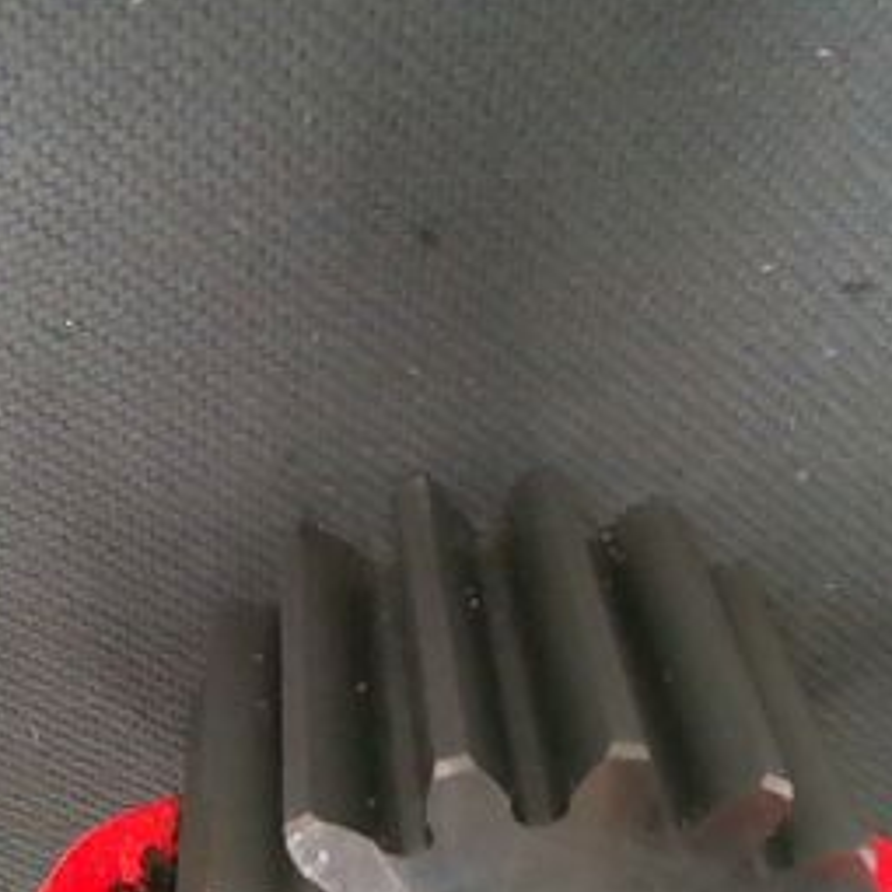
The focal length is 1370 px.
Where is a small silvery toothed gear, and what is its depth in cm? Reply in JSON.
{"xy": [522, 879], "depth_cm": 7.0}
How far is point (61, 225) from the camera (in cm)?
7.4
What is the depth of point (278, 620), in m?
0.090
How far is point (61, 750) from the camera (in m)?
0.098
